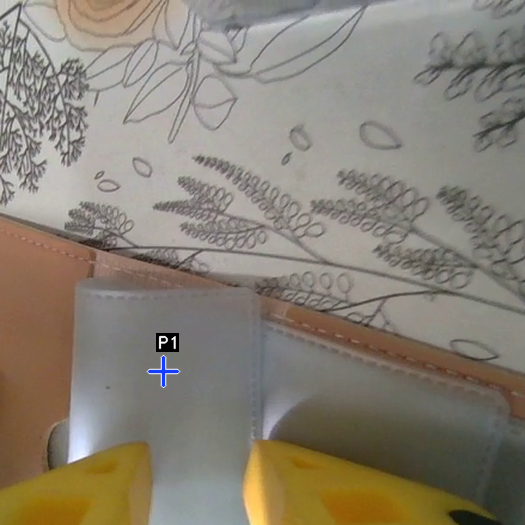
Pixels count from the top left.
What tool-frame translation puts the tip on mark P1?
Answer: Shift 0.9 centimetres to the left, 1.7 centimetres up and 0.8 centimetres forward.
